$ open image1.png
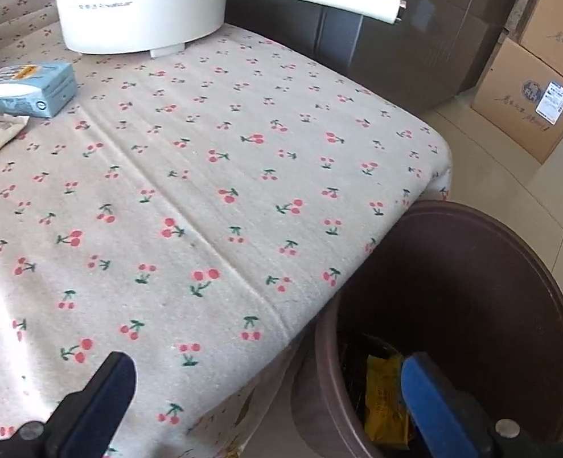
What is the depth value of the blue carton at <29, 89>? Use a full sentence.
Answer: The scene depth at the blue carton at <29, 89> is 23.5 cm.
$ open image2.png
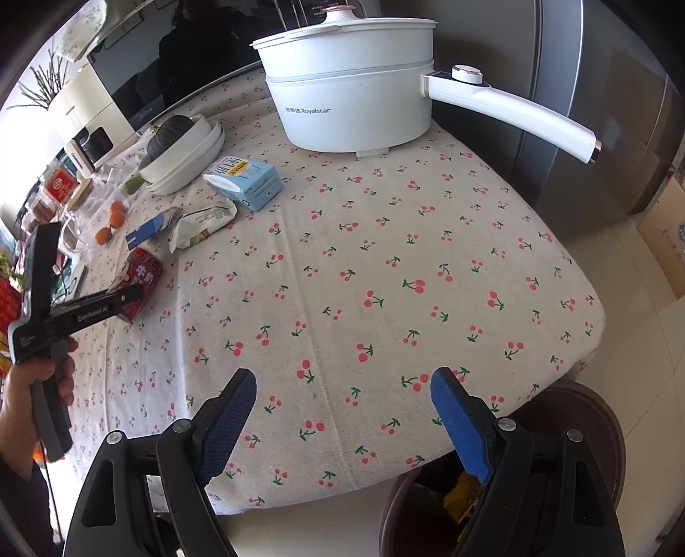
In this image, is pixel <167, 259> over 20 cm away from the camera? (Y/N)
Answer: Y
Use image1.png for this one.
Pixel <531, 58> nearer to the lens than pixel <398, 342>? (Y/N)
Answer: N
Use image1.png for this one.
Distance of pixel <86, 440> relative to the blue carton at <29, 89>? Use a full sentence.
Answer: The Euclidean distance from the blue carton at <29, 89> to pixel <86, 440> measures 30.4 cm.
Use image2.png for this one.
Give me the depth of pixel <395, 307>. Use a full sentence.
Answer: From the lens, pixel <395, 307> is about 19.4 cm away.
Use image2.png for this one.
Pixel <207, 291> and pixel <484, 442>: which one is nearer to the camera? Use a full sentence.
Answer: Of pixel <207, 291> and pixel <484, 442>, the one in front from the camera's view is pixel <484, 442>.
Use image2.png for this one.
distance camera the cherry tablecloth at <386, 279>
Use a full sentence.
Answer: Looking through the camera, the cherry tablecloth at <386, 279> is about 20.7 cm away.
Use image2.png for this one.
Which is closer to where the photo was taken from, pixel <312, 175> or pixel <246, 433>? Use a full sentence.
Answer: In the comparison between pixel <312, 175> and pixel <246, 433>, the closer to the camera is pixel <246, 433>.
